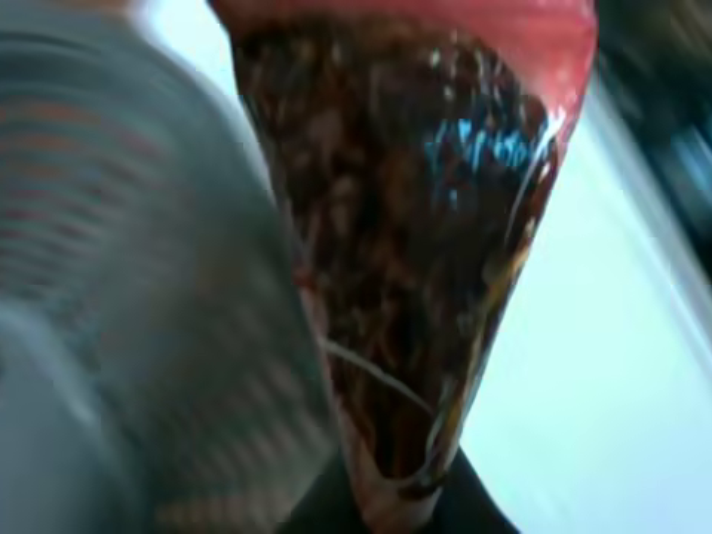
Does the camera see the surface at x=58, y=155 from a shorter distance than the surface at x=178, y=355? Yes
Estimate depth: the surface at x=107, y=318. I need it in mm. 334
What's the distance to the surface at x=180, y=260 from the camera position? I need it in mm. 286
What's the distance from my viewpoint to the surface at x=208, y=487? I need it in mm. 331
